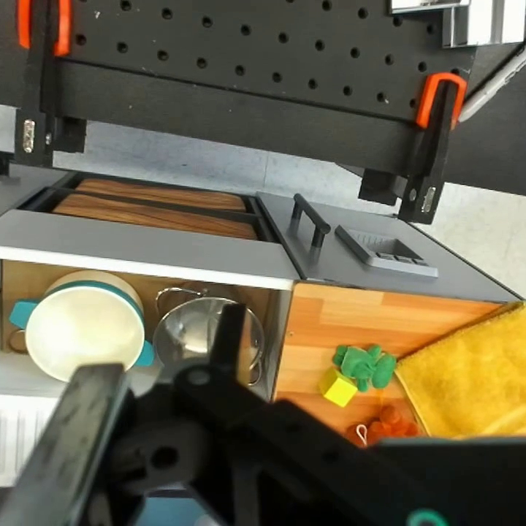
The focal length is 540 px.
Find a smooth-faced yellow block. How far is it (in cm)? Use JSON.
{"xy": [336, 386], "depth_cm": 62.8}
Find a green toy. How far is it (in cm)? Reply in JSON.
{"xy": [369, 366], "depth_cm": 62.6}
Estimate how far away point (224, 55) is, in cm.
35.3
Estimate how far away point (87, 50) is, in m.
0.342
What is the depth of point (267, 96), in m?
0.367
